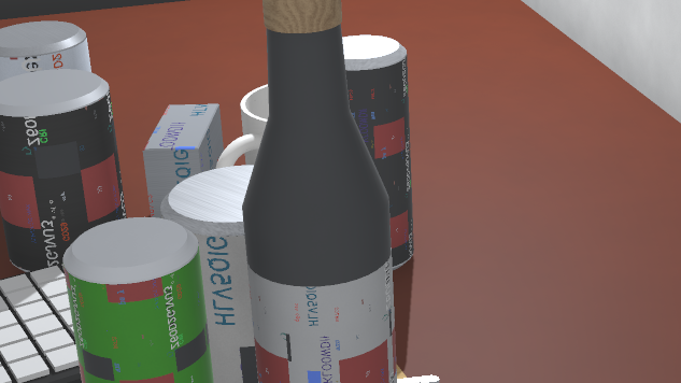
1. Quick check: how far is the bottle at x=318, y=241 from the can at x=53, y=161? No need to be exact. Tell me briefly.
Close to 30 cm.
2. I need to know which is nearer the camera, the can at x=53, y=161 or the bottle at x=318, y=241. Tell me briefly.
That would be the bottle.
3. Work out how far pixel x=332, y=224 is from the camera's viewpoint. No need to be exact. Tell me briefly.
The depth is 50 cm.
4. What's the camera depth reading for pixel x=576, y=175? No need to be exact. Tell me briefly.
Depth: 88 cm.
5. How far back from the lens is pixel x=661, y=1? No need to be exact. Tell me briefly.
Roughly 101 cm.
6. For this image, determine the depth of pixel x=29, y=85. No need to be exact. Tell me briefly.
77 cm.
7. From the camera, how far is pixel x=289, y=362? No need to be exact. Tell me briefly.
I'd say 53 cm.
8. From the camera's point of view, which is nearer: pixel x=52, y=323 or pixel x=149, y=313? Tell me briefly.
Pixel x=149, y=313, it seems.
